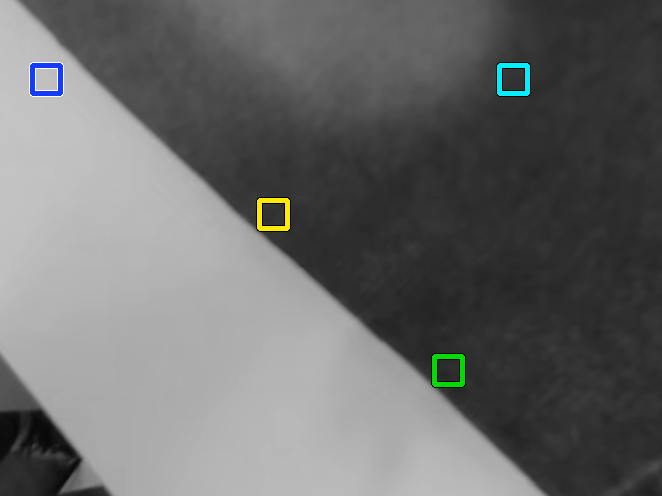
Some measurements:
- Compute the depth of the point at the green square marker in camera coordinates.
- 23.7 cm
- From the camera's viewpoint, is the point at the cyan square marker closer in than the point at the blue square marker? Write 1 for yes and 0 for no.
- 1
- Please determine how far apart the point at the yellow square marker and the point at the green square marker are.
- 7.2 cm
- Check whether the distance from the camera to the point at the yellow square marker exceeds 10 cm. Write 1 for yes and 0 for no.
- 1
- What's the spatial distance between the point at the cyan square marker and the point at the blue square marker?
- 17.3 cm
